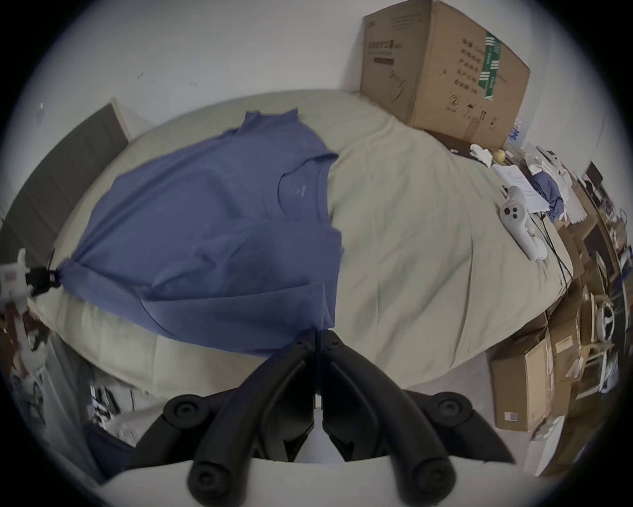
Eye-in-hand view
Relative to the camera, the point at 454,152 sits at a depth of 38.4 centimetres.
Measured from the camera, the point at 165,204 is 24.2 centimetres away.
The range from the camera to the point at 179,271 is 17.5 centimetres.
The range from the camera to the point at 323,103 is 54.9 centimetres.
Seen from the camera, the point at 405,364 lies at a depth of 14.2 centimetres.
Of the point at 374,283 and the point at 351,211, the more distant from the viewpoint is the point at 351,211.
The distance from the point at 179,271 to the point at 351,211 is 22.3 centimetres.
The 3D distance between the point at 454,152 and the point at 405,364 comes to 54.7 centimetres.
